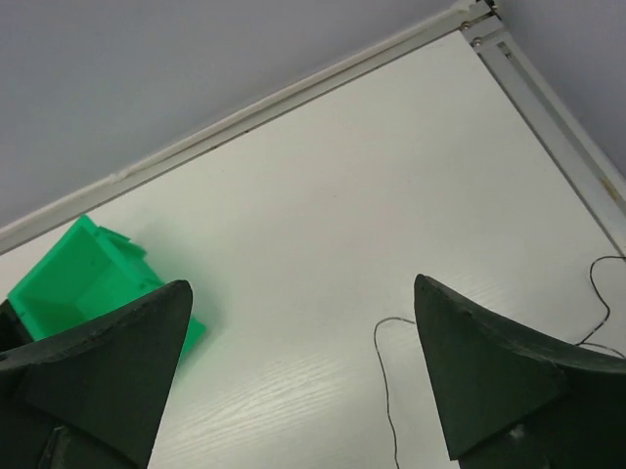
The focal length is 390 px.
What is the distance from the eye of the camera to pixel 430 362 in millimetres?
129

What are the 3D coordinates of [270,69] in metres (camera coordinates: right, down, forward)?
(-0.055, -0.208, 0.477)

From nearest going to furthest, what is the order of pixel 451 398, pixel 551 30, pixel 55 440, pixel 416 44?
pixel 55 440, pixel 451 398, pixel 551 30, pixel 416 44

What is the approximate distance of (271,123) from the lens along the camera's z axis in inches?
19.33

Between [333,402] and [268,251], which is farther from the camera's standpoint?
[268,251]

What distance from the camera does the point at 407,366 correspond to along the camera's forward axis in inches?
14.39

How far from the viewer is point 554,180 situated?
38.4 centimetres

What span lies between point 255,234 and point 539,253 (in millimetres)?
295

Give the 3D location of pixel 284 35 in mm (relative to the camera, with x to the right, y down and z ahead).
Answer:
(-35, -232, 441)

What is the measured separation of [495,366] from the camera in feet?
0.27

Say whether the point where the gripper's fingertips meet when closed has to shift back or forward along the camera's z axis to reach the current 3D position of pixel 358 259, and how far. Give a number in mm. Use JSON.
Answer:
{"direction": "forward", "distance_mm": 260}

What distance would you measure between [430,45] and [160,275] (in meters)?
0.43

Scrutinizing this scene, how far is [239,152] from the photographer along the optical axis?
19.26 inches

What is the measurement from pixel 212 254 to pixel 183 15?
0.25 meters

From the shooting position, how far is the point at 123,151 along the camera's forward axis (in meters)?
0.52

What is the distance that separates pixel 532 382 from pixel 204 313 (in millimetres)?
405

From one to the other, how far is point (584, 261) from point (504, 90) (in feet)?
0.69

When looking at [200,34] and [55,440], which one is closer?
[55,440]

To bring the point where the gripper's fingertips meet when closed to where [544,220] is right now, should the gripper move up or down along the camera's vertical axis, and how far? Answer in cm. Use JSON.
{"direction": "up", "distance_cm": 3.6}

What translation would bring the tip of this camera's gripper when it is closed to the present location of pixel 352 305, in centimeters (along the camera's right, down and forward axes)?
(4.4, 5.0, 24.7)

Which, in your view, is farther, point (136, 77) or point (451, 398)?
point (136, 77)

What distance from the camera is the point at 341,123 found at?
46.5 centimetres

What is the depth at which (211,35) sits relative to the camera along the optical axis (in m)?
0.41

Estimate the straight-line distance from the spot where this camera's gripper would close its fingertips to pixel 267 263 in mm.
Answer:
289

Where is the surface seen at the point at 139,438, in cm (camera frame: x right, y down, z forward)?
(-4.8, 5.5, 10.5)

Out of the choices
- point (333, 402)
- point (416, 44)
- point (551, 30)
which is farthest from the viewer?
point (416, 44)

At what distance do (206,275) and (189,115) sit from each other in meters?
0.21
